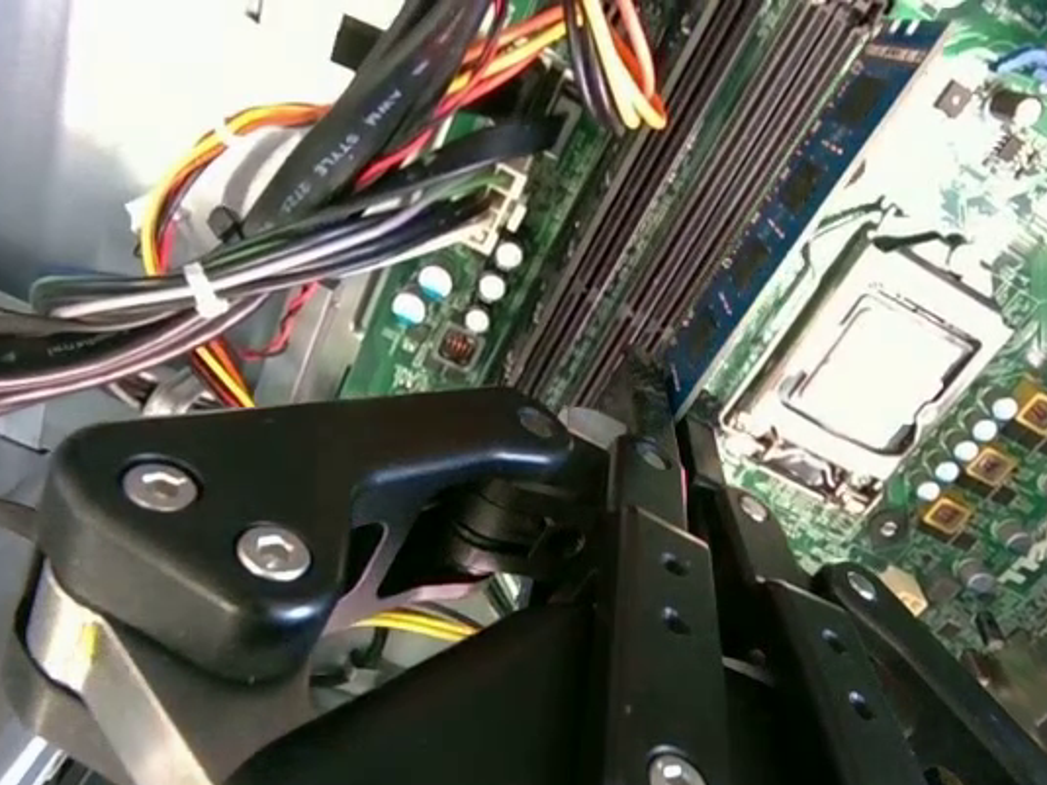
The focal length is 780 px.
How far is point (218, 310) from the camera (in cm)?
12.6
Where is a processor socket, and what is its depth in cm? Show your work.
Location: (887, 343)
Endpoints: (789, 478), (943, 272)
Size in pixels = √((943 - 789)² + (478 - 272)²) = 257 px
Actual size ≈ 6.5 cm
Distance = focal length × actual size / size in pixels = 780 × 6.5 / 257 = 19.7 cm
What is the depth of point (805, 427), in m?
0.20
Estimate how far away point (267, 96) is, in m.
0.18
